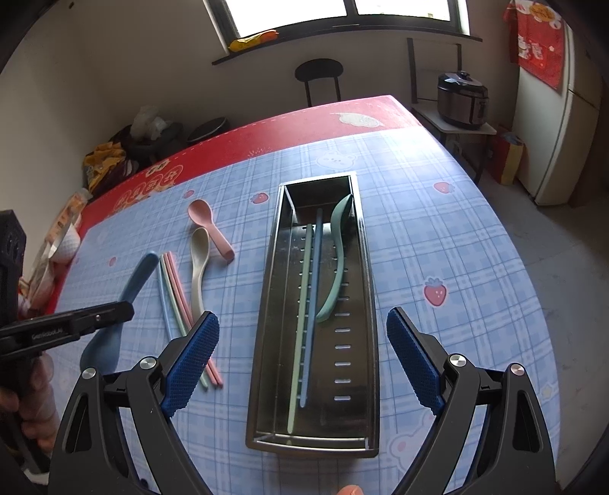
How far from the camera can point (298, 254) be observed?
10.60 inches

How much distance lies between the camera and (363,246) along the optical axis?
8.10 inches

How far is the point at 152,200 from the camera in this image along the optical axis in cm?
46.8

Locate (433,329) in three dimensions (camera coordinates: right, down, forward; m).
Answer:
(0.122, 0.070, 0.182)

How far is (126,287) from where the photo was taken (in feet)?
0.56

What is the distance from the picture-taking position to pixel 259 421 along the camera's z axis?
14.7 centimetres

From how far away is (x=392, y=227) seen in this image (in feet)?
0.85

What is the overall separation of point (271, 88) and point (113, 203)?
38.01 inches

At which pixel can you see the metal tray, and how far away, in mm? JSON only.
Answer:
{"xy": [365, 289], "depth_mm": 184}

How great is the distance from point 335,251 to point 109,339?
0.777ft

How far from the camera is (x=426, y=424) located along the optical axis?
136 mm

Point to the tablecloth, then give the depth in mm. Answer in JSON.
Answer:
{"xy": [437, 236], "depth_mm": 234}

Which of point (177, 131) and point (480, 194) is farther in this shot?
point (177, 131)

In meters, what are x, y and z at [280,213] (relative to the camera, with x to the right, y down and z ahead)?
(-0.022, -0.044, 0.259)

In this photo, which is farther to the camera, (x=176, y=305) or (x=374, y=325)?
(x=176, y=305)

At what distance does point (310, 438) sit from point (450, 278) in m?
0.20

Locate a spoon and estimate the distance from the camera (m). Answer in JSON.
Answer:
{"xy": [339, 268], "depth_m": 0.225}

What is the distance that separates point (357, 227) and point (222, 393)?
0.701 ft

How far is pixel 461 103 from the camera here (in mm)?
726
